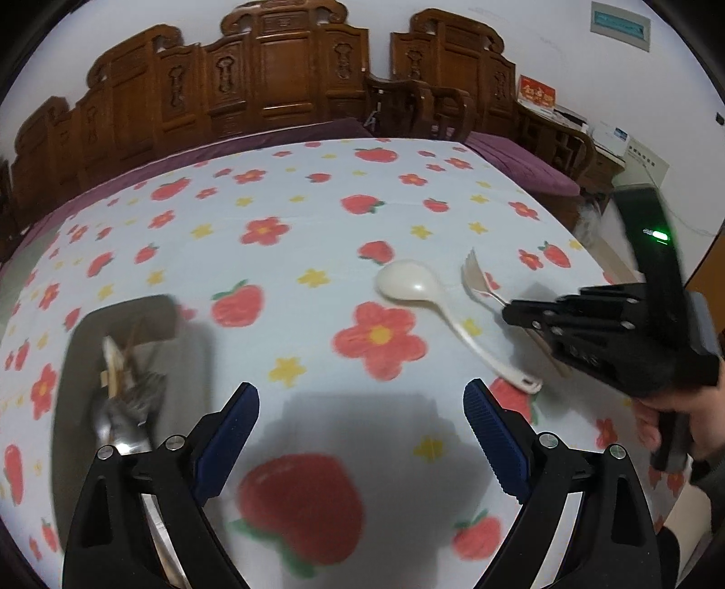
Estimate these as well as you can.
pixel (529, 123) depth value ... 38.3 inches
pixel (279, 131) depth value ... 34.6 inches
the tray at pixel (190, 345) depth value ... 7.7 inches
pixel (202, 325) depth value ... 8.3 inches
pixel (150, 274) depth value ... 9.7 inches
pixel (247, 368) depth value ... 7.5 inches
